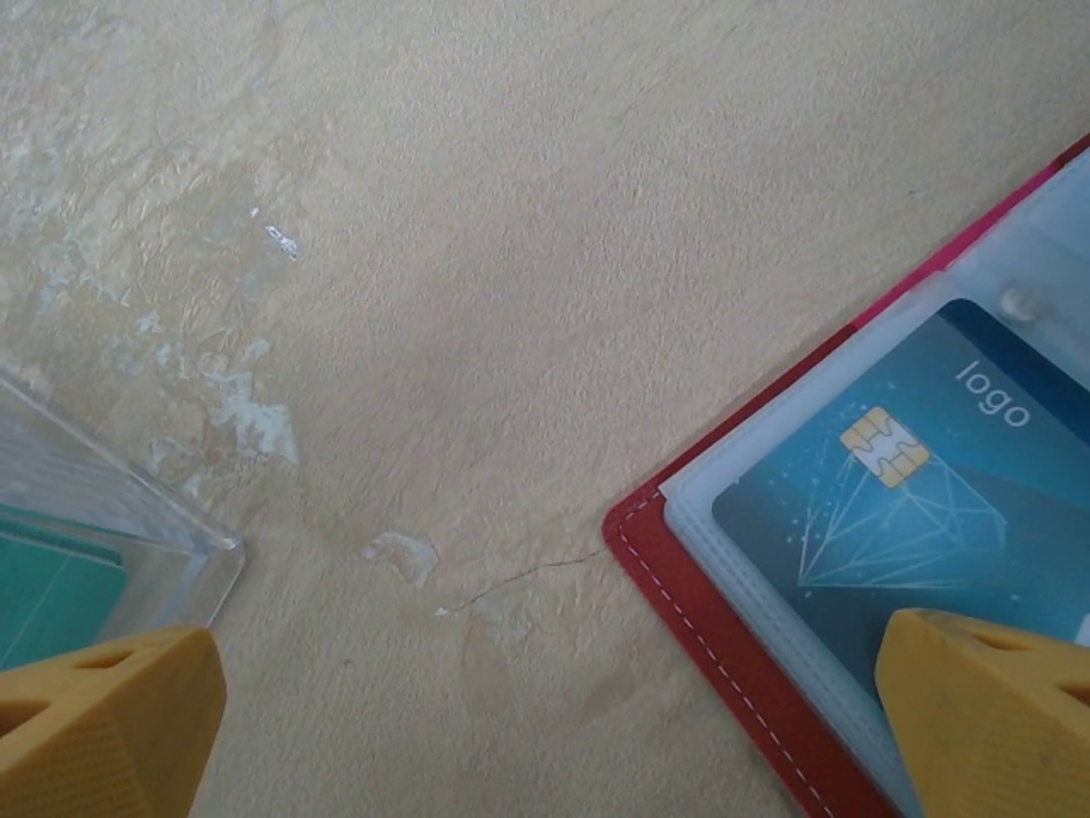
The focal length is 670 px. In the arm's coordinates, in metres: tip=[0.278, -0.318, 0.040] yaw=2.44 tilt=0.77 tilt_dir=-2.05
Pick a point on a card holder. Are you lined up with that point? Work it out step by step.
Card holder: pixel (746, 643)
Spot straight below the gripper: (571, 638)
Offset right in the picture ~ 0.029 m
Offset up in the picture ~ 0.000 m
Picture right, in the arm's axes = (cos(yaw), sin(yaw)) = (cos(2.44), sin(2.44)) = (-0.764, 0.645)
Picture up, in the arm's axes = (-sin(yaw), cos(yaw)) = (-0.645, -0.764)
Move = offset right * picture right + offset up * picture up = 0.029 * (-0.764, 0.645) + 0.000 * (-0.645, -0.764) = (-0.022, 0.019) m
Target = tip + move = (0.278, -0.318) + (-0.022, 0.019) = (0.256, -0.299) m
Length of the move = sqrt((-0.022)**2 + 0.019**2) = 0.029 m
Lined up (within 0.02 m)? 0.029 >= 0.02, so no
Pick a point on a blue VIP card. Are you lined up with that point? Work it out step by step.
Blue VIP card: pixel (932, 489)
Spot straight below the gripper: (571, 638)
Offset right in the picture ~ 0.058 m
Offset up in the picture ~ 0.023 m
Picture right, in the arm's axes = (cos(yaw), sin(yaw)) = (cos(2.44), sin(2.44)) = (-0.764, 0.645)
Picture up, in the arm's axes = (-sin(yaw), cos(yaw)) = (-0.645, -0.764)
Move = offset right * picture right + offset up * picture up = 0.058 * (-0.764, 0.645) + 0.023 * (-0.645, -0.764) = (-0.059, 0.020) m
Target = tip + move = (0.278, -0.318) + (-0.059, 0.020) = (0.219, -0.298) m
Length of the move = sqrt((-0.059)**2 + 0.020**2) = 0.062 m
Lined up (within 0.02 m)? 0.062 >= 0.02, so no
